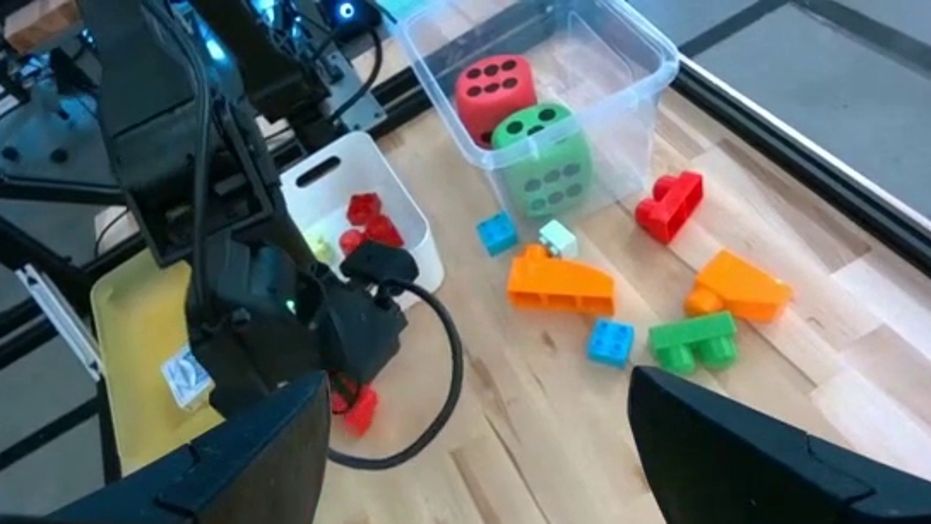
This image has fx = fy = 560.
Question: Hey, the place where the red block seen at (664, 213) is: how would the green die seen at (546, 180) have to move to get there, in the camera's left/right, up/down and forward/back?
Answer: Right by 108 millimetres, down by 28 millimetres, forward by 6 millimetres

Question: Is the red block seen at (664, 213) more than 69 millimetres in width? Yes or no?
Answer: No

